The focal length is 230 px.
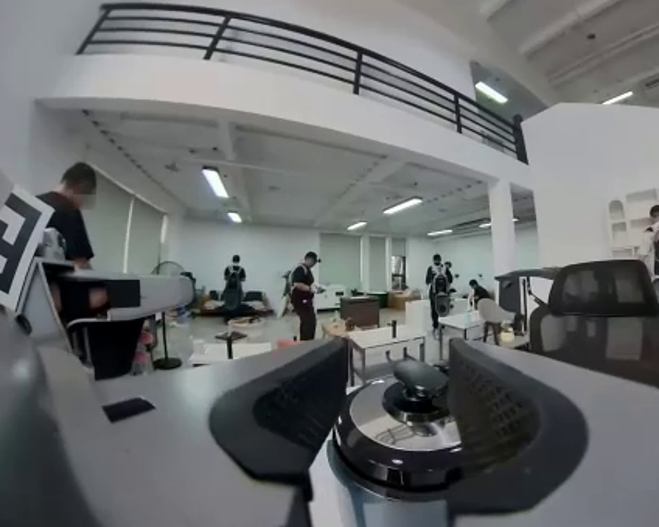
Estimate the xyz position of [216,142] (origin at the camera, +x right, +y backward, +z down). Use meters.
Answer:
(-1.466, -2.687, -1.417)

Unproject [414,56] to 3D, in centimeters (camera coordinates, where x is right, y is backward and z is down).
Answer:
(109.3, -254.7, -310.8)

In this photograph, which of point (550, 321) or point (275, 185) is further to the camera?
point (275, 185)

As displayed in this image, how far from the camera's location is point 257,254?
610.8cm

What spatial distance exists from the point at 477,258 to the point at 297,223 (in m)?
4.782

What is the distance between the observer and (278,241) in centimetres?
619.5

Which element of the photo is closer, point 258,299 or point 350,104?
point 350,104

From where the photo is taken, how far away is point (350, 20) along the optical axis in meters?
2.254

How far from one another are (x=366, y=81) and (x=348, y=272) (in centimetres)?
456.9

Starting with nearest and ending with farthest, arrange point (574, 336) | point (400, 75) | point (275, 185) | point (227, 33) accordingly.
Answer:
point (574, 336)
point (227, 33)
point (400, 75)
point (275, 185)

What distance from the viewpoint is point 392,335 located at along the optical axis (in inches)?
90.61

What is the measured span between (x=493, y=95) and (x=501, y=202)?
318.9 centimetres

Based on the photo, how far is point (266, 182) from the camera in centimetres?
394.8

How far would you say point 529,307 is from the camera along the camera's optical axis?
1.853 metres

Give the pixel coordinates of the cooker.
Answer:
(387,473)

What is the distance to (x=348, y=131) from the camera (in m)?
1.986

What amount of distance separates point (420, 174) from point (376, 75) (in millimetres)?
1668

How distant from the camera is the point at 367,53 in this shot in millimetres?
2182
